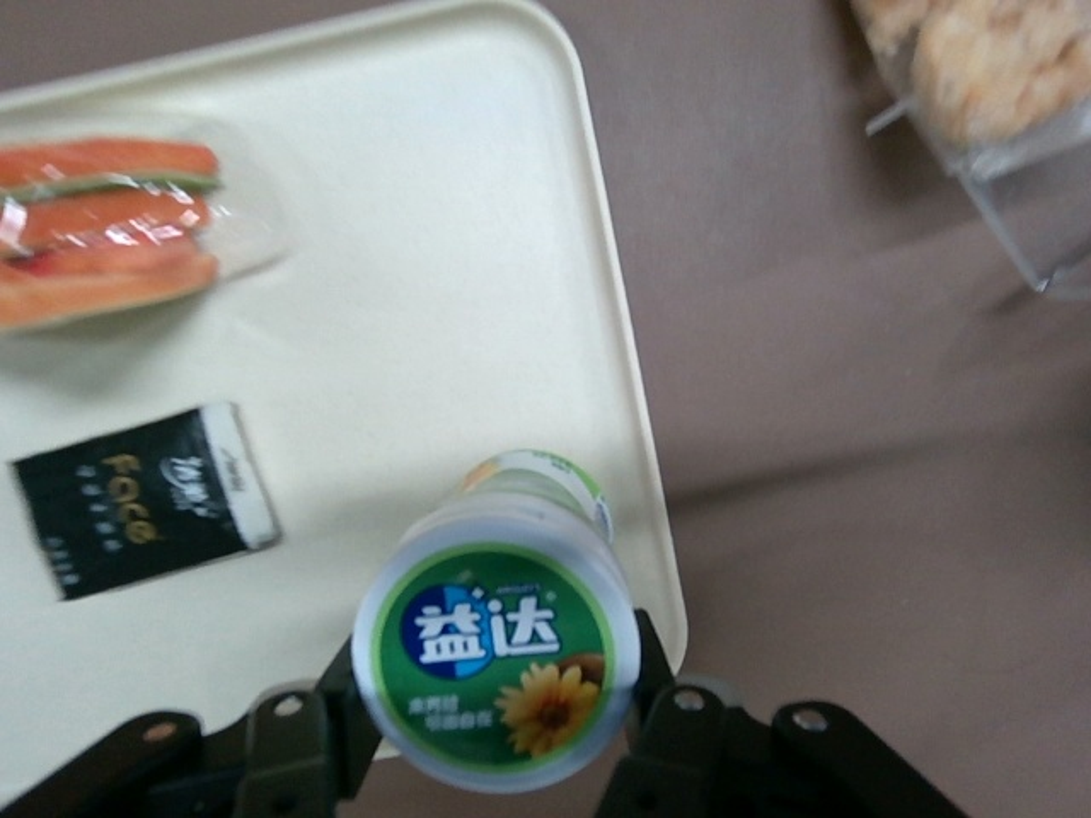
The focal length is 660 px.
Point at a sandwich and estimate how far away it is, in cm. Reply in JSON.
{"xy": [103, 229], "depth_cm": 20.0}
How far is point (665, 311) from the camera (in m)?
0.245
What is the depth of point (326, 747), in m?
0.099
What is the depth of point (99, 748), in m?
0.096
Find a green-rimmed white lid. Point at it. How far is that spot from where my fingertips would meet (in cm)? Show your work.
Where the fingertips would meet: at (511, 635), depth ≈ 15.5 cm
Green-rimmed white lid: at (496, 663), depth ≈ 12.2 cm
Forward = object depth - fingertip depth = 12.2 - 15.5 = -3.3 cm
Right of the fingertips ≈ -0.1 cm
Down from the fingertips ≈ -0.6 cm
Total distance = √(forward² + right² + down²) = √((-3.3)² + (-0.1)² + (-0.6)²) = 3.4 cm
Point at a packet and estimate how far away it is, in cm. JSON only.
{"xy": [142, 496], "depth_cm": 22.7}
